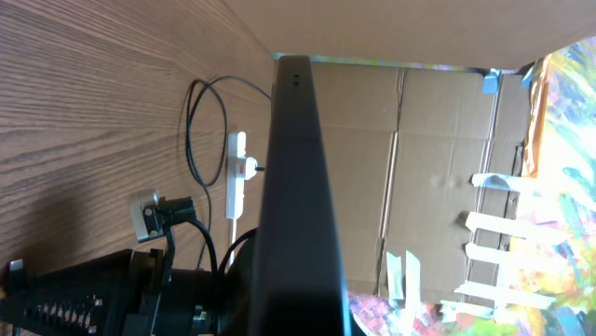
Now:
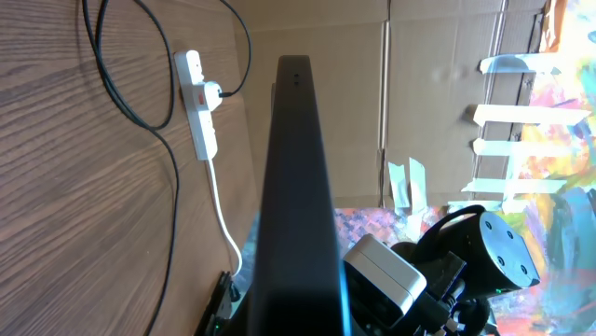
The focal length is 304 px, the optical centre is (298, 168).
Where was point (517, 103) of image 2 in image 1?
[504, 216]
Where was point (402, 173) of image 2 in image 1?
[399, 264]
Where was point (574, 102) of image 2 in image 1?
[555, 223]
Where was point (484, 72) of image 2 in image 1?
[475, 185]
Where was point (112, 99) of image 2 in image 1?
[187, 159]
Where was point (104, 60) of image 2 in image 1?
[190, 132]
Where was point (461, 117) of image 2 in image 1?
[455, 220]
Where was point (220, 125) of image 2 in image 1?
[247, 192]
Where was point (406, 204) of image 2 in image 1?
[400, 296]
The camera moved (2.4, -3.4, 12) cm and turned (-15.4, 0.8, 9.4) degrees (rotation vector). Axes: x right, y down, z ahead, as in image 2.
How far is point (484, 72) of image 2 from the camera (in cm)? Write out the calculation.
Same point in image 1: (475, 185)
Lens distortion: small
With the camera's turn undone = (475, 185) rotated by (15.4, -0.8, -9.4) degrees = (469, 73)
Shift in x = 469 - 484 = -15 px
Pixels from centre = 469 - 298 = 171 px
Depth = (focal length * move right - pixels from centre * move ahead) / shift = (304 * 2.4 - 171 * 12) / (-15) = (729.6 - 2052) / (-15) = -1322.4 / (-15) = 88.2 cm
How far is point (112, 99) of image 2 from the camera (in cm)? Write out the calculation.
Same point in image 1: (187, 159)
Lens distortion: small
With the camera's turn undone = (187, 159) rotated by (15.4, -0.8, -9.4) degrees = (171, 95)
Shift in x = 171 - 112 = 59 px
Pixels from centre = 171 - 298 = -127 px
Depth = (focal length * move right - pixels from centre * move ahead) / shift = (304 * 2.4 - (-127) * 12) / 59 = (729.6 - (-1524)) / 59 = 2253.6 / 59 = 38.2 cm
